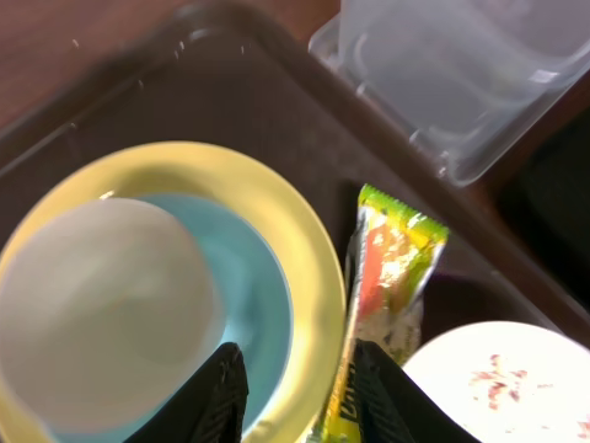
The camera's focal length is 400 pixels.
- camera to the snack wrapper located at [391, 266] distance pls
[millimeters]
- ~219mm
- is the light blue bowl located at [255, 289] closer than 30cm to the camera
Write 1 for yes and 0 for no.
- 1
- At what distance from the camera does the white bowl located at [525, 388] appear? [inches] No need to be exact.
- ~8in
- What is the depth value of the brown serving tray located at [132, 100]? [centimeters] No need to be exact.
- ~26cm
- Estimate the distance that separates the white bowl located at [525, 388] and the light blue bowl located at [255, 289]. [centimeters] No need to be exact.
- ~14cm
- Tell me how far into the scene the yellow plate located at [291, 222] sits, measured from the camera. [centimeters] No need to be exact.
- ~22cm
